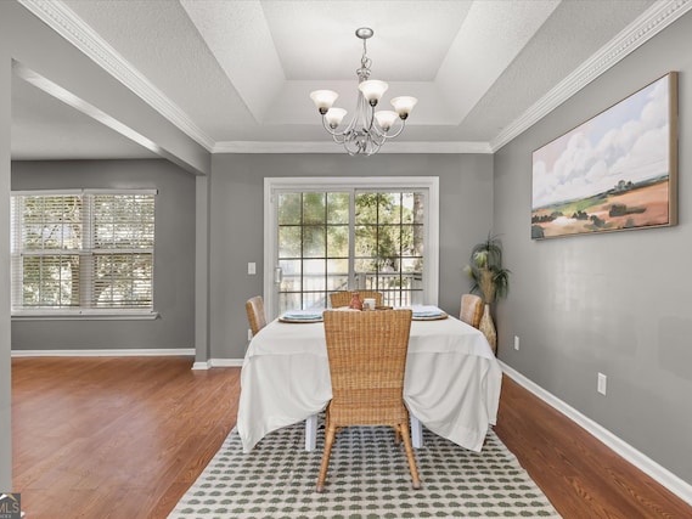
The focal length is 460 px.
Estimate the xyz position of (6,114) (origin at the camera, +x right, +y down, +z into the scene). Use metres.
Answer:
(-1.46, -0.62, 1.93)

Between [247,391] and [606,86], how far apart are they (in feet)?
9.56

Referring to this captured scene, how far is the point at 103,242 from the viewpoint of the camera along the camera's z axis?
555 cm

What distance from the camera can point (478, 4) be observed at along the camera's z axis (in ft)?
9.39

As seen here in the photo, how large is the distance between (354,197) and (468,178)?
1.26 m

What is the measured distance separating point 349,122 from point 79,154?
132 inches

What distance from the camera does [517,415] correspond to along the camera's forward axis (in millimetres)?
3463

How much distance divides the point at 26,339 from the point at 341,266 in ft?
13.1

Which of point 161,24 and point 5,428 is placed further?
point 161,24

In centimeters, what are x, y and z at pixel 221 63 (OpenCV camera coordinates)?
(-82, -128, 299)

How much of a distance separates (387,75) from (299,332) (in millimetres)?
2459

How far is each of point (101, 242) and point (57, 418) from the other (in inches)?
107

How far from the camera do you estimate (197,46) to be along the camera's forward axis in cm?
274

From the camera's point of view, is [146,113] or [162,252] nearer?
[146,113]

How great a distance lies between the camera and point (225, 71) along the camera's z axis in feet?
10.1

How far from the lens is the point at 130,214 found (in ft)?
18.3

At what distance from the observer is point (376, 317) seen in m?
2.25

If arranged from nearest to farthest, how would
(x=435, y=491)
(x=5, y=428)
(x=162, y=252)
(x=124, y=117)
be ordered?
(x=5, y=428) < (x=435, y=491) < (x=124, y=117) < (x=162, y=252)

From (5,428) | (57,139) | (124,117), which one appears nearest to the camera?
(5,428)

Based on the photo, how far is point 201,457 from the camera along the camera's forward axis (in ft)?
8.88

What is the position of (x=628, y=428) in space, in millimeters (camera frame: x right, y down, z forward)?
(1649, 990, 2740)

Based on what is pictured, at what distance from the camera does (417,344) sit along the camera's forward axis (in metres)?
2.64

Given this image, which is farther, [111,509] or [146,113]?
[146,113]
